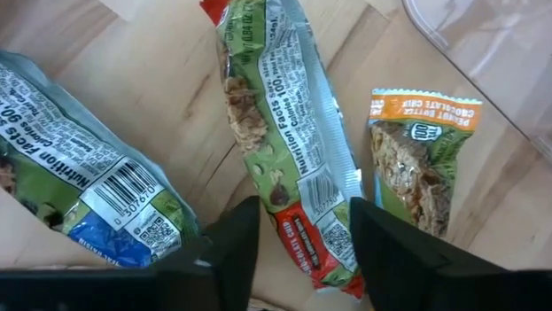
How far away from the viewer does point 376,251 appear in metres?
0.082

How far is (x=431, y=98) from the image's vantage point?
0.118m

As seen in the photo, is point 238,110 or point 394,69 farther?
point 394,69

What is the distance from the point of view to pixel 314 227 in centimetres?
10.5

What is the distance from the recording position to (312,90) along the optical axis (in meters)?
0.103

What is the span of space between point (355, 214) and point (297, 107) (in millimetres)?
42

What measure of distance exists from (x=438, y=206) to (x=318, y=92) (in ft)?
0.210

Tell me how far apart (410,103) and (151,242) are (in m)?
0.115

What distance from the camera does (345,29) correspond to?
0.411 ft

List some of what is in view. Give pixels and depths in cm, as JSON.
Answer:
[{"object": "green-and-red granola bar", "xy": [290, 148], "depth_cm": 10.2}, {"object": "orange-topped bar", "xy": [418, 160], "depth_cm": 11.2}]

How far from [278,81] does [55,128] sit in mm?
78

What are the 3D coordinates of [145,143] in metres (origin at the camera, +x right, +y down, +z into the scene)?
(-0.054, -0.005, 0.120)

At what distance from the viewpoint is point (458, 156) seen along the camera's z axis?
136 millimetres

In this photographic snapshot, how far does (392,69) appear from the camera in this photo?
0.423 ft

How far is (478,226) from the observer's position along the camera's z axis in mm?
140

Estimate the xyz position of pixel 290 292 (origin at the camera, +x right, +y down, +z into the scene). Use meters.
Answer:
(0.007, 0.064, 0.132)

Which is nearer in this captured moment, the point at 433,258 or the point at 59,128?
the point at 433,258

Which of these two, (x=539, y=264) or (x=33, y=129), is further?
(x=539, y=264)
